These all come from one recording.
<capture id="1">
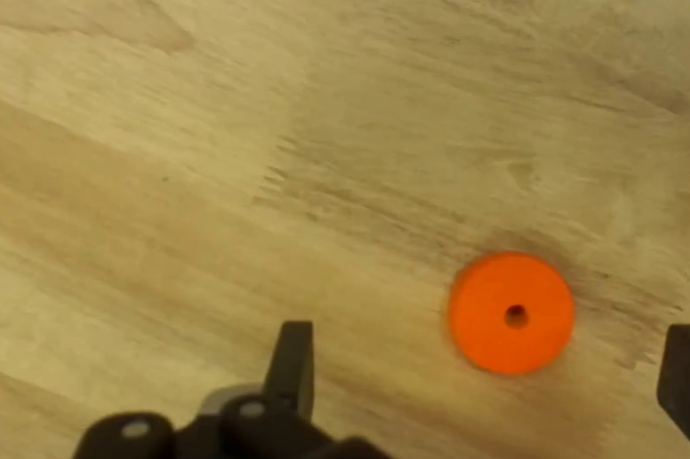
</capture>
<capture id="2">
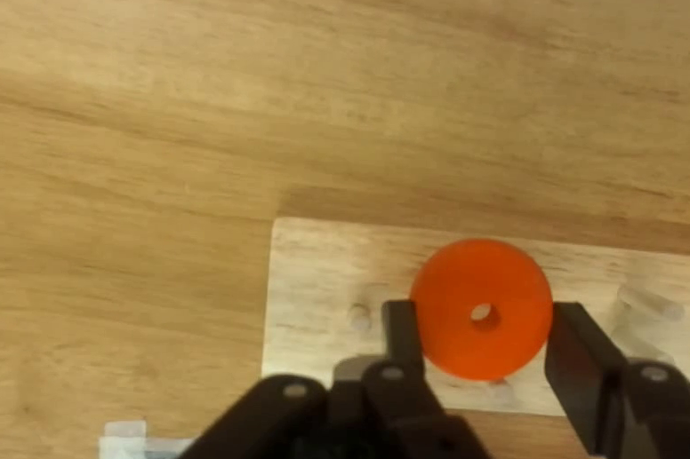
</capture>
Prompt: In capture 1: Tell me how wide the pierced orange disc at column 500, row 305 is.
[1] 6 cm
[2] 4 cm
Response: [2]

